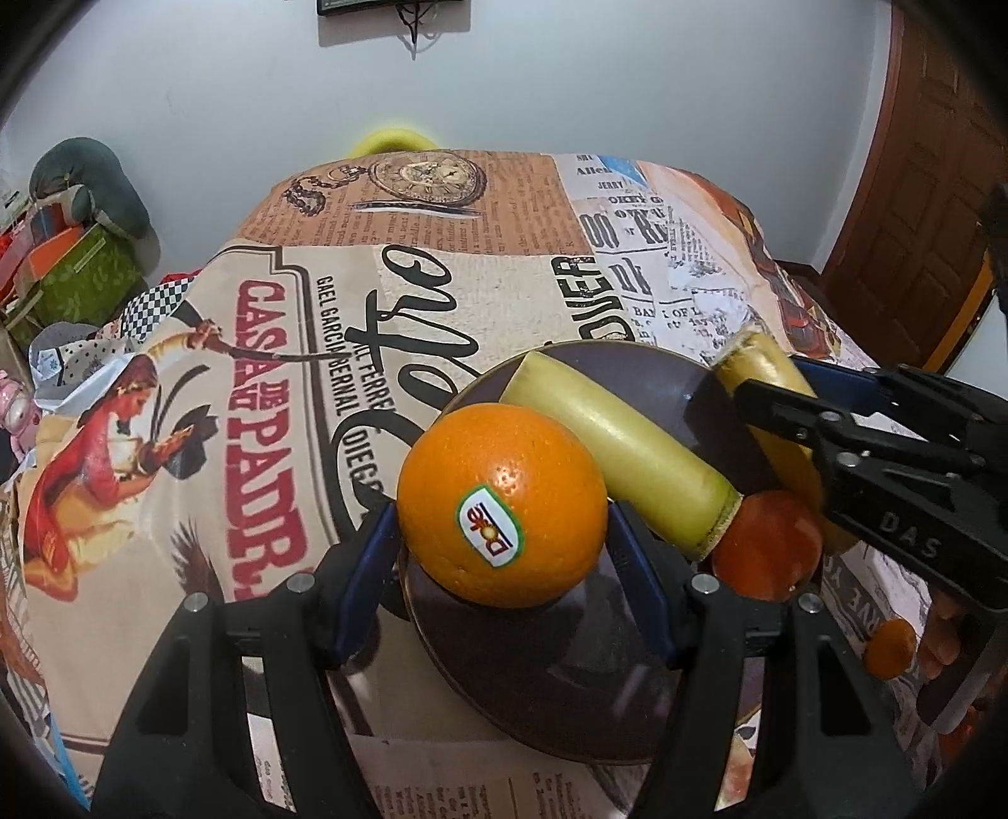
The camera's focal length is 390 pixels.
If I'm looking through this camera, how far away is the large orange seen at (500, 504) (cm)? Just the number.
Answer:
9.2
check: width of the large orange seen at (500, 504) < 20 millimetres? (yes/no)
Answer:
No
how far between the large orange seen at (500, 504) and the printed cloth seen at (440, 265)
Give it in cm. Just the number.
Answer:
25.3
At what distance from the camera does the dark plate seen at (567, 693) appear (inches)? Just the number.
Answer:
4.3
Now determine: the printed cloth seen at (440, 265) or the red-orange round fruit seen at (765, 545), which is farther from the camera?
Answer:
printed cloth
